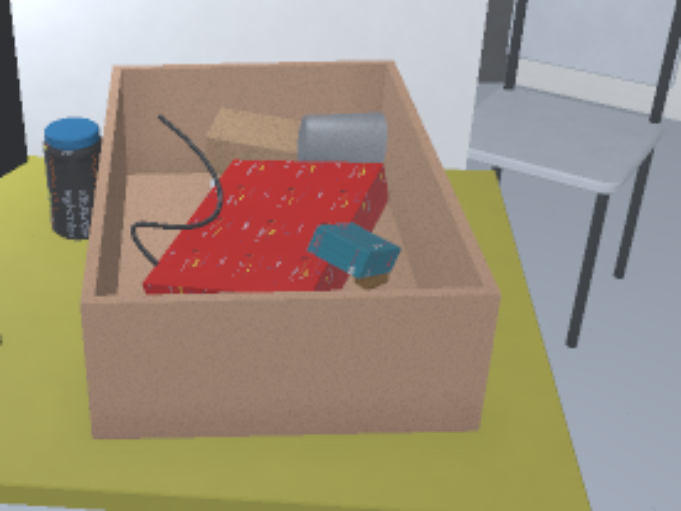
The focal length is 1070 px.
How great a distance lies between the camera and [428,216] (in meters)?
1.29

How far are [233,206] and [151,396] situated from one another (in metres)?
0.32

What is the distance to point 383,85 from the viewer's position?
5.088ft

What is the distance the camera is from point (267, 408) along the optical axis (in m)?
1.08

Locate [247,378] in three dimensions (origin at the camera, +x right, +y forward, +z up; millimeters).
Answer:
(-92, 1058, -123)

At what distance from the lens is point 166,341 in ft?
3.35

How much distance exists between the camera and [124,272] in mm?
1342

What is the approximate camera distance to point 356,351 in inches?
41.61

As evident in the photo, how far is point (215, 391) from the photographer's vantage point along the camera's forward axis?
1.06 meters

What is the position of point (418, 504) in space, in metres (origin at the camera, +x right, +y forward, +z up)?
(0.073, 1.033, -0.238)

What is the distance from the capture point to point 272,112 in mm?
1549

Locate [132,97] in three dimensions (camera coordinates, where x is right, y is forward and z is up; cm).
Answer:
(-29.7, 150.7, 22.6)

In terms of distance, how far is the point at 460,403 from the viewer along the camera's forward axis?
1108mm
